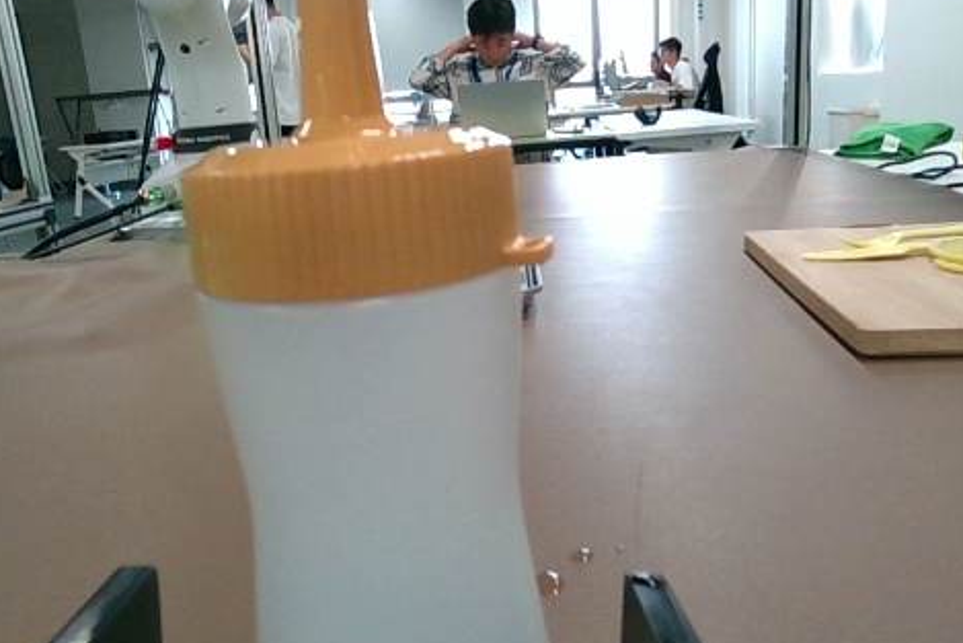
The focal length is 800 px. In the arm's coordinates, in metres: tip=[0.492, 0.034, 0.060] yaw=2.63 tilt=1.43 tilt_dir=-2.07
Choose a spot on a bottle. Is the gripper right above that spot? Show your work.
Bottle: at (360, 249)
Spot straight below the gripper: below the picture
Offset right in the picture ≈ 0.006 m
Offset up in the picture ≈ -0.040 m (as if seen from straight overhead; perspective puts the point's pixel above the landing spot)
Picture right, in the arm's axes = (cos(yaw), sin(yaw)) = (cos(2.63), sin(2.63)) = (-0.872, 0.490)
Picture up, in the arm's axes = (-sin(yaw), cos(yaw)) = (-0.490, -0.872)
Move = offset right * picture right + offset up * picture up = 0.006 * (-0.872, 0.490) + (-0.040) * (-0.490, -0.872) = (0.014, 0.038) m
Target = tip + move = (0.492, 0.034) + (0.014, 0.038) = (0.506, 0.072) m
Distance to move = sqrt(0.014^2 + 0.038^2) = 0.040 m
Lined up (within 0.02 m)? 0.040 >= 0.02, so no
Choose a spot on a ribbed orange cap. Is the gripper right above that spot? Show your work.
Ribbed orange cap: at (356, 208)
Spot straight below the gripper: below the picture
Offset right in the picture ≈ 0.006 m
Offset up in the picture ≈ -0.040 m (as if seen from straight overhead; perspective puts the point's pixel above the landing spot)
Picture right, in the arm's axes = (cos(yaw), sin(yaw)) = (cos(2.63), sin(2.63)) = (-0.872, 0.490)
Picture up, in the arm's axes = (-sin(yaw), cos(yaw)) = (-0.490, -0.872)
Move = offset right * picture right + offset up * picture up = 0.006 * (-0.872, 0.490) + (-0.040) * (-0.490, -0.872) = (0.014, 0.038) m
Target = tip + move = (0.492, 0.034) + (0.014, 0.038) = (0.506, 0.072) m
Distance to move = sqrt(0.014^2 + 0.038^2) = 0.040 m
Lined up (within 0.02 m)? 0.040 >= 0.02, so no
